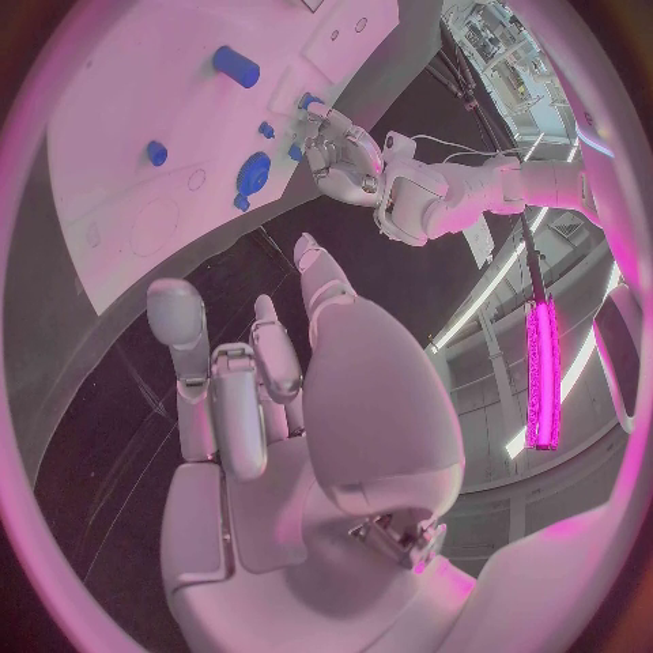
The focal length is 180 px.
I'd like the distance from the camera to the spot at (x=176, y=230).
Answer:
around 17.2 centimetres
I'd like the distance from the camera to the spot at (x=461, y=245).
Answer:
around 90.9 centimetres
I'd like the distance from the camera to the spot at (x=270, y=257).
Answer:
around 88.6 centimetres
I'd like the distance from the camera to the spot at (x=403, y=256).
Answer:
around 96.7 centimetres
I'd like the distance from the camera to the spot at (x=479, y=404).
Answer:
around 209.3 centimetres
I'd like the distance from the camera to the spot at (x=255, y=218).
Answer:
around 36.4 centimetres
